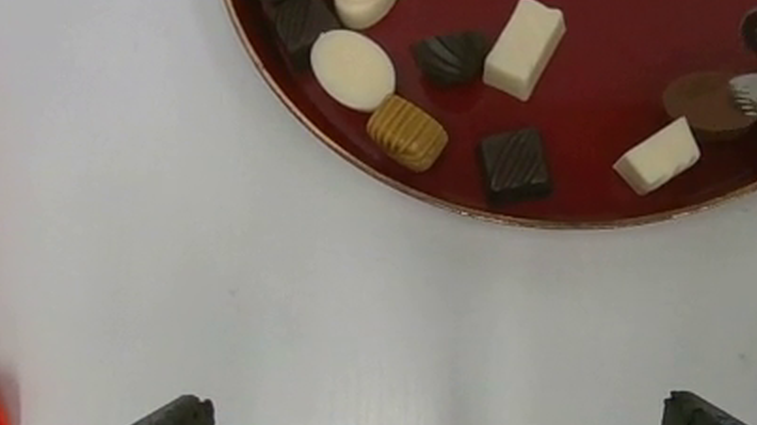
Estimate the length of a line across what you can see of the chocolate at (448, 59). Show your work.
Real size ~ 2.8 cm
Edges: (415, 59), (484, 59)
Size in the image = 484 - 415 = 69 px
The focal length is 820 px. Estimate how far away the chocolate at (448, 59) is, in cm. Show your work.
Distance from the camera = focal length * real size / size in the image = 820 * 2.8 / 69 = 33.3 cm
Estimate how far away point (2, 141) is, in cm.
35.7
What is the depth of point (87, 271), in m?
0.343
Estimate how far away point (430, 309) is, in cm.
32.5
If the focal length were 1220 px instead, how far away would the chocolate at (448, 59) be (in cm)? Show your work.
Distance from the camera = focal length * real size / size in the image = 1220 * 2.8 / 69 = 49.5 cm
